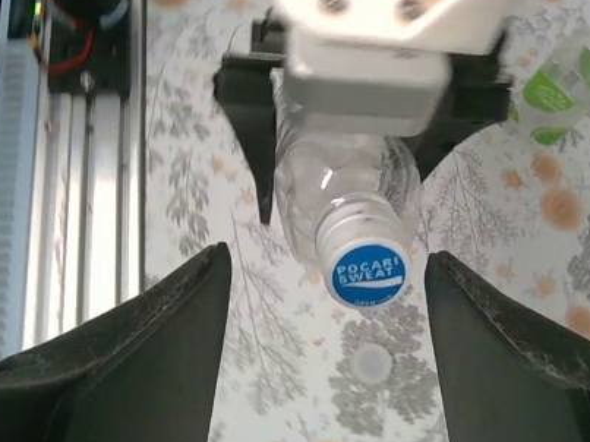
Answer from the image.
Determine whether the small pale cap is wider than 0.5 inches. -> Yes.
